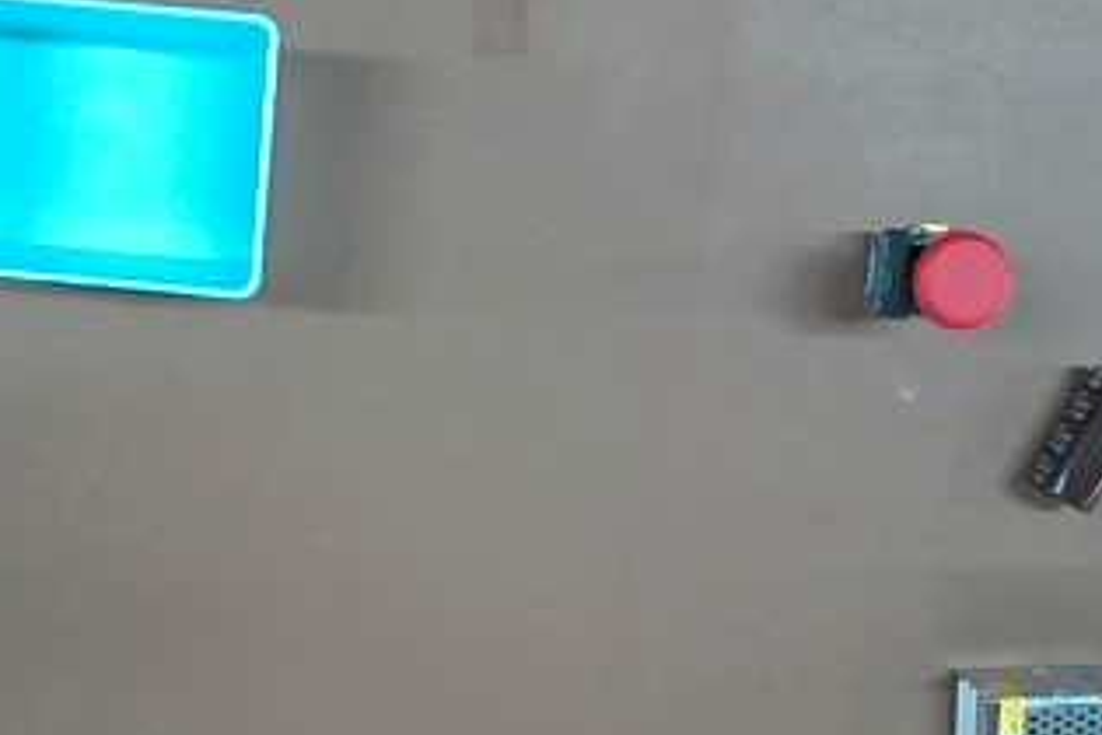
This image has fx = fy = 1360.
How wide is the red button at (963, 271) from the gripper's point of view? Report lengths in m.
0.039 m
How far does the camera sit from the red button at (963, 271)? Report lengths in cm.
52.4 cm
